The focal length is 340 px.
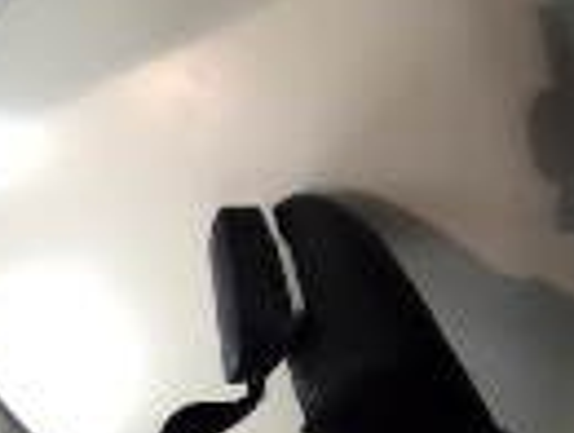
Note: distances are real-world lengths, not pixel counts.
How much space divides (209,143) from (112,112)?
2.2cm

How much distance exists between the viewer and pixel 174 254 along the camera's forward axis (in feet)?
0.231

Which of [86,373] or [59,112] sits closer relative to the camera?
[59,112]

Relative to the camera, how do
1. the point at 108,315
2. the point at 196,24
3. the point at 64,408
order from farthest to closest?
the point at 64,408, the point at 108,315, the point at 196,24

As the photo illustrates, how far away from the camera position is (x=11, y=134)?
0.219ft

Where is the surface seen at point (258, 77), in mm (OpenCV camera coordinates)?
(-4, -23, 55)

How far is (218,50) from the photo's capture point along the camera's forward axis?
2.10 inches

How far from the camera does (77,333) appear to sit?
89 millimetres

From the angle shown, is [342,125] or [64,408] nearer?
[342,125]

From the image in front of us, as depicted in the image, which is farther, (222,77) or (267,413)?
(267,413)

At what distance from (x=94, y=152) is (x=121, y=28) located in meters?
0.028

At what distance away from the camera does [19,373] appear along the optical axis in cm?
11.3

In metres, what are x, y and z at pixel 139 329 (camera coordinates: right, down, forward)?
(-0.035, 0.030, 0.081)

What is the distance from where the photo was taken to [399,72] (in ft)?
0.170

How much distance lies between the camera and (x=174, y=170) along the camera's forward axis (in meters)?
0.063

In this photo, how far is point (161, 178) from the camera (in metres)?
0.064

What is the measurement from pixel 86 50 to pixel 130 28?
1.2 centimetres

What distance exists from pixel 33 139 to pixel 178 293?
5.3cm

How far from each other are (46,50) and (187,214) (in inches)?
1.95

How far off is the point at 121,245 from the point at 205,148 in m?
0.032

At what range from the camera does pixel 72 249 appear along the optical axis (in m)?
0.077

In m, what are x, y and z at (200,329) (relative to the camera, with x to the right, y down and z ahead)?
(-0.018, 0.026, 0.077)

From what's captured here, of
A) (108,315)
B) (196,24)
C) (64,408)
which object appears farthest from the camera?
(64,408)
